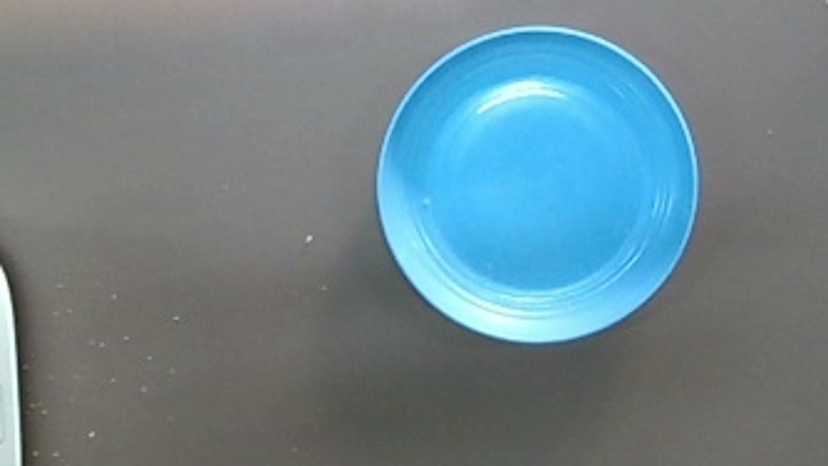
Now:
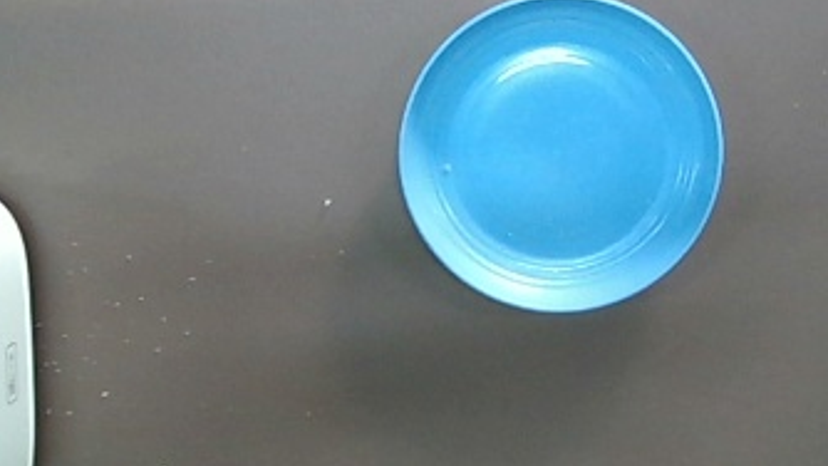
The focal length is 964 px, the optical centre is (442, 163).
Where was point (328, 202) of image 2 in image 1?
[309, 238]
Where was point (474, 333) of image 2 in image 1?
[458, 365]
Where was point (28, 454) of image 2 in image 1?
out of view
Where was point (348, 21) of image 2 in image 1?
[325, 59]
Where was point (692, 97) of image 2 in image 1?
[666, 127]
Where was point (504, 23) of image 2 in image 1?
[479, 58]
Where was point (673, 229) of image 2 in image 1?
[651, 257]
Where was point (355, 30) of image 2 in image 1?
[333, 68]
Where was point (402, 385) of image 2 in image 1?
[387, 419]
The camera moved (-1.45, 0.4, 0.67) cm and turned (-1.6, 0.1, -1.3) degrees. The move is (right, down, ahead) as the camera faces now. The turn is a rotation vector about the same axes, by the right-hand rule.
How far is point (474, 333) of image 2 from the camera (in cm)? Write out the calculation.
In image 1: (458, 365)
Lens distortion: small
Corrected for the turn = (458, 365) rotated by (1.6, -0.1, 1.3) degrees = (452, 337)
Disparity in x = 452 − 474 = -22 px
Pixels from centre = 452 − 442 = 10 px
Depth = (focal length × move right − pixels from centre × move ahead) ÷ disparity = (964 × (-1.45) − 10 × 0.67) ÷ (-22) = (-1397.8 − 6.7) ÷ (-22) = -1404.5 ÷ (-22) = 63.8 cm
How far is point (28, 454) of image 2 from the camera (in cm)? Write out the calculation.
In image 1: out of view, so can't triangulate
Depth by eye ≈ 62.3 cm
